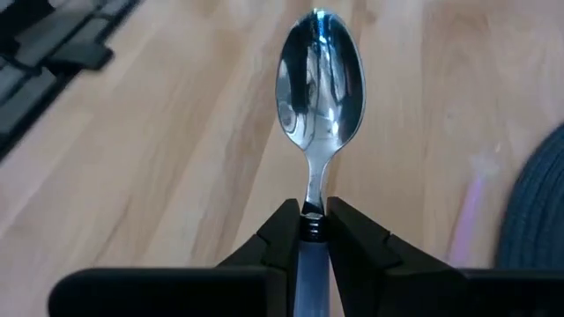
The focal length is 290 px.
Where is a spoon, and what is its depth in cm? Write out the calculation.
Location: (320, 80)
Edges: (279, 121), (360, 121)
Apparent size = 360 − 279 = 81 px
Real size ≈ 3.1 cm
Distance from the camera = focal length × real size / apparent size = 290 × 3.1 / 81 = 11.1 cm
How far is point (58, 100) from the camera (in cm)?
22.0
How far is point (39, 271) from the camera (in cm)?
14.9
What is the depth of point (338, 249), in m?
0.085
